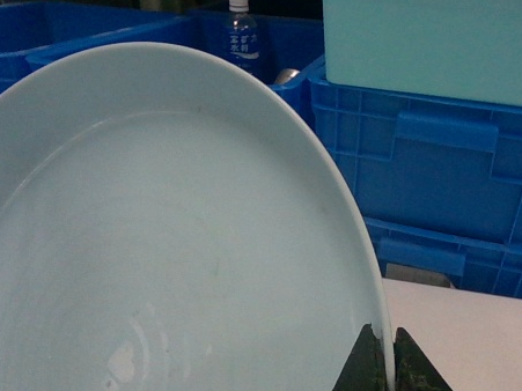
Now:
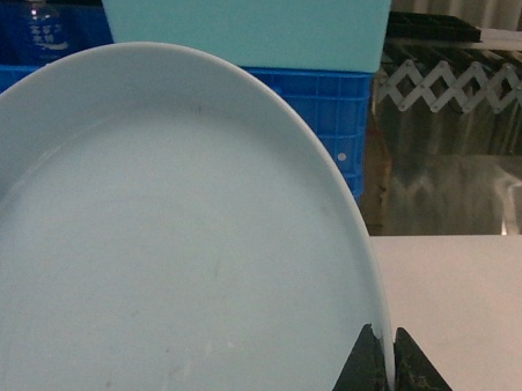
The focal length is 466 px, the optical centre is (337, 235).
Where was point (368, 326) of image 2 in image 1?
on the gripper
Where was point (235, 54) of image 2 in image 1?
[455, 85]
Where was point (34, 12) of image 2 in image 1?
[235, 22]
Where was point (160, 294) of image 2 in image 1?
moved
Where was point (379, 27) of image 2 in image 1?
out of view
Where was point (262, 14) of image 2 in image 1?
[498, 42]
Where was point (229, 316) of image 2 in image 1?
moved
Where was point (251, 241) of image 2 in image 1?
moved
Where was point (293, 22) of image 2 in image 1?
out of view
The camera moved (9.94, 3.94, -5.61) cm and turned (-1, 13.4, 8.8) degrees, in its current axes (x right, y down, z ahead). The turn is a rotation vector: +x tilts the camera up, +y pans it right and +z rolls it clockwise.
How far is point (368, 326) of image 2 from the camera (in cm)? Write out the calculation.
In image 1: it moves with the camera, so can't triangulate
Estimated depth ≈ 9.3 cm
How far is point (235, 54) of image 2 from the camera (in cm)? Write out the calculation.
In image 1: (455, 85)
Lens distortion: small
Without the rotation = (455, 85) rotated by (1, -13.4, -8.8) degrees = (320, 72)
Disparity in x = 320 − 235 = 85 px
Pixels from centre = 320 − 337 = -17 px
Depth = (focal length × move right − pixels from centre × move ahead) / disparity = (466 × 9.94 − (-17) × (-5.61)) / 85 = (4632.04 − 95.37) / 85 = 4536.67 / 85 = 53.4 cm
